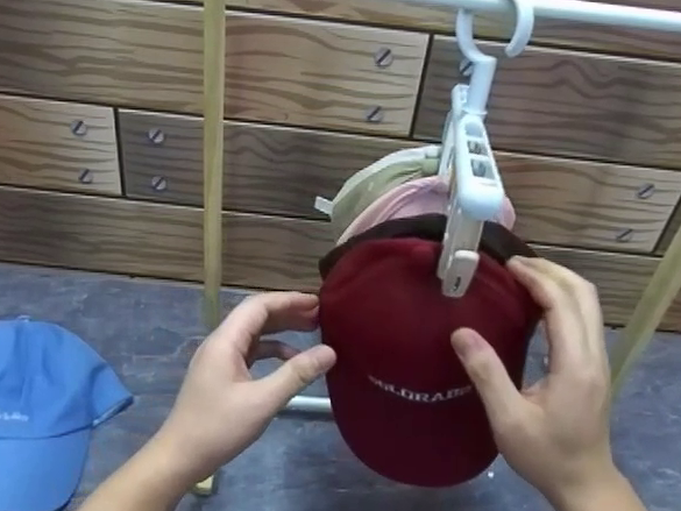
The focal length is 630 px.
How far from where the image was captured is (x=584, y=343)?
412 millimetres

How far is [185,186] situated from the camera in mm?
810

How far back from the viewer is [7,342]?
63.1cm

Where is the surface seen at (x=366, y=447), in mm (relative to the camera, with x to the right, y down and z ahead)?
(21, 165, 536)

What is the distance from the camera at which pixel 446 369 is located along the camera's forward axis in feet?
1.45

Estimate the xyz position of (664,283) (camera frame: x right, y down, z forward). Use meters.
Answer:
(0.301, 0.027, 0.601)

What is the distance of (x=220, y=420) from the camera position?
41.4 cm

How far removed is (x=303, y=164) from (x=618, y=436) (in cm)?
48.8

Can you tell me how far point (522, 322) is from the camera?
1.444 feet

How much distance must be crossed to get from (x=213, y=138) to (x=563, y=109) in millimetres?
442

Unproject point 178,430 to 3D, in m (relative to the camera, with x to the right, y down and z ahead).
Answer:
(-0.109, 0.117, 0.414)

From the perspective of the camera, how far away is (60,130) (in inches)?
30.16

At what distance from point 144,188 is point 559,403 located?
59.4cm

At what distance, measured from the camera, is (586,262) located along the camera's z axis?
877 mm

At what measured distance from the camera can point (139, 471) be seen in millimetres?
405
